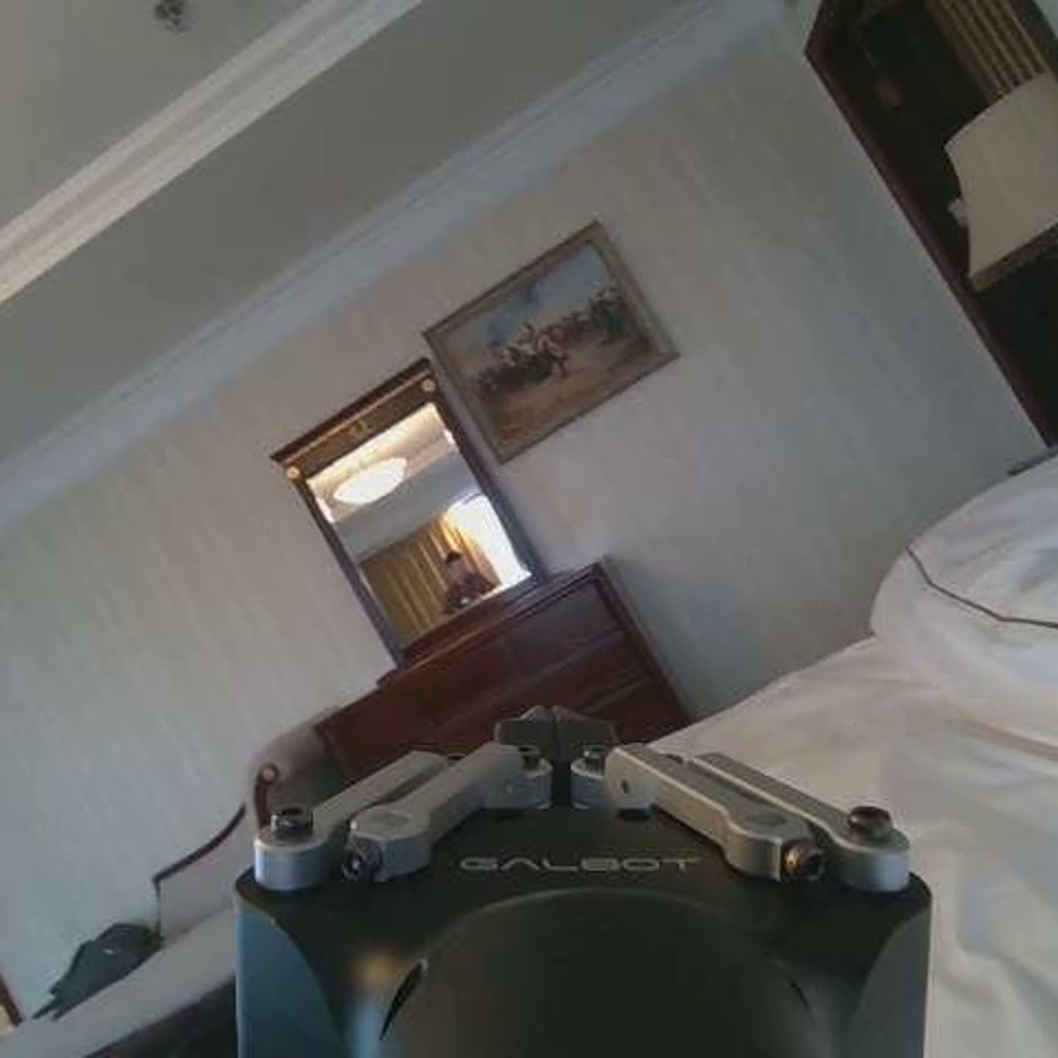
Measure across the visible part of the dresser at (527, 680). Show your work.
Real size ≈ 115.7 cm
Opposite edges: (328, 743), (645, 644)
Size in pixels = sqrt((645 - 328)^2 + (743 - 644)^2) = 332 px
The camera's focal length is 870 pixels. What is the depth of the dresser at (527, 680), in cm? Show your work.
Depth = focal length * real size / size in pixels = 870 * 115.7 / 332 = 303.2 cm
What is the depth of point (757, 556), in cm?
321.6
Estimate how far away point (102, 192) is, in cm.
250.9
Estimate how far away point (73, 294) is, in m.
2.76
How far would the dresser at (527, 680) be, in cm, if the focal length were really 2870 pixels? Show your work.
Depth = focal length * real size / size in pixels = 2870 * 115.7 / 332 = 1000.2 cm
